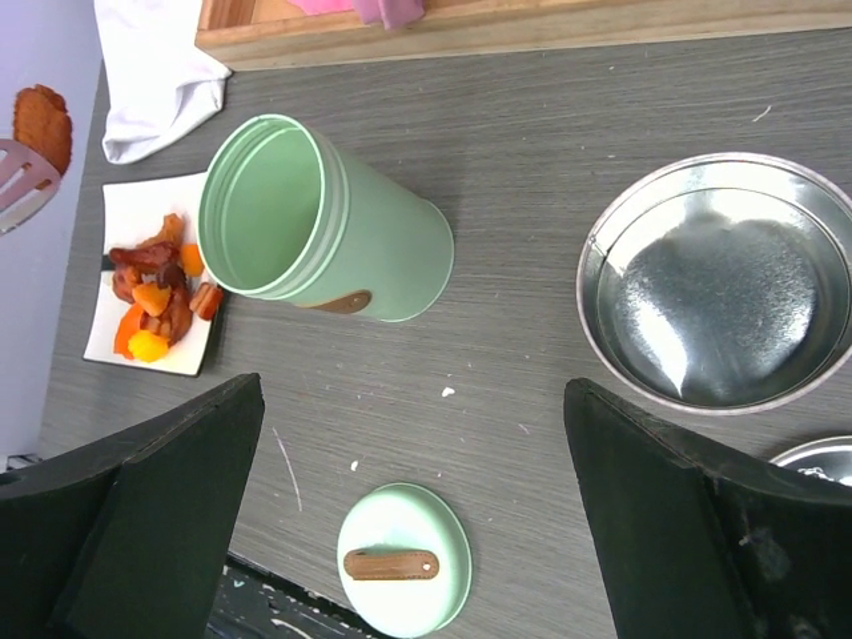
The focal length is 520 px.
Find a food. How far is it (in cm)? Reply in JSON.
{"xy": [149, 278], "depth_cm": 53.3}
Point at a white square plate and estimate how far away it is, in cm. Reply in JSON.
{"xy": [135, 205], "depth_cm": 60.7}
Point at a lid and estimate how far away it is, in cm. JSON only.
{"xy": [404, 545], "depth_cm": 37.8}
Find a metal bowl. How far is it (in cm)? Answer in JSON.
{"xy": [714, 289], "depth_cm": 31.2}
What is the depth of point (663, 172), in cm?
28.3
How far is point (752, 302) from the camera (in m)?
0.302
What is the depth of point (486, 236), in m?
0.396
